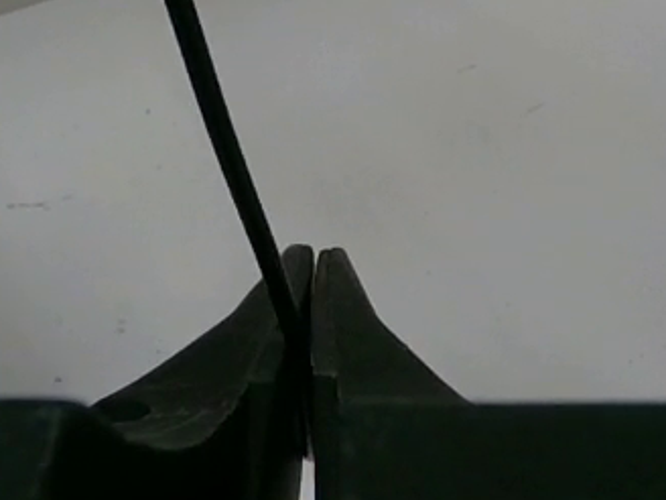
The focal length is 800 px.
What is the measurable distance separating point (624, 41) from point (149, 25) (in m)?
0.37

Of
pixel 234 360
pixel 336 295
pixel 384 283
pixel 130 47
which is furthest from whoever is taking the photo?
pixel 130 47

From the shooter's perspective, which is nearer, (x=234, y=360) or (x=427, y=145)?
(x=234, y=360)

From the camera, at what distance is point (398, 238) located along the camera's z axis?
1.475ft

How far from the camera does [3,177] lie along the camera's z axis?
0.52m

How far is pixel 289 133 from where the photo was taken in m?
0.52

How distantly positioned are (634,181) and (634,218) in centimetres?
3.1

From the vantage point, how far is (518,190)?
46.8cm

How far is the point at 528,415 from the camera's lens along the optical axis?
34mm

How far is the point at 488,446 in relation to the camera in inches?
1.33

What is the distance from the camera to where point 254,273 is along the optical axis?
441mm

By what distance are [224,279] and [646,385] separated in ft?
0.72

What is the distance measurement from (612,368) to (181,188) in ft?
0.88

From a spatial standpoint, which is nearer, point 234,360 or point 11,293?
point 234,360

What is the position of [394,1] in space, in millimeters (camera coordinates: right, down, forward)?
(50, -203, 632)

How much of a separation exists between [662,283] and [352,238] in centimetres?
16.6

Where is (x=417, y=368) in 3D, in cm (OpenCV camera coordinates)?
(0.9, 1.3, 9.0)

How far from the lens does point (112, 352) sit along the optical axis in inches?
16.24

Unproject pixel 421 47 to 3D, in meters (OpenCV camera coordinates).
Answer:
(0.066, -0.151, 0.582)

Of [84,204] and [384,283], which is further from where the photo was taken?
[84,204]

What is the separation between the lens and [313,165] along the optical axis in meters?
0.50

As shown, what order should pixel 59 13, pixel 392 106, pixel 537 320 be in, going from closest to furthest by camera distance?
1. pixel 537 320
2. pixel 392 106
3. pixel 59 13

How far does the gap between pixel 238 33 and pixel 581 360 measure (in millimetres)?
376
